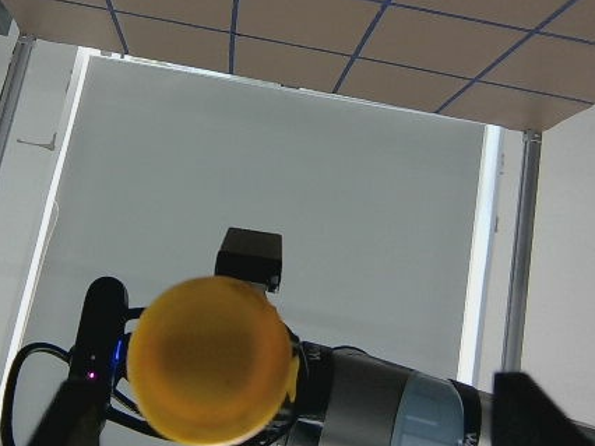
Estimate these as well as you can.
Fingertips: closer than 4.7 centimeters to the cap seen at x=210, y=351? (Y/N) Y
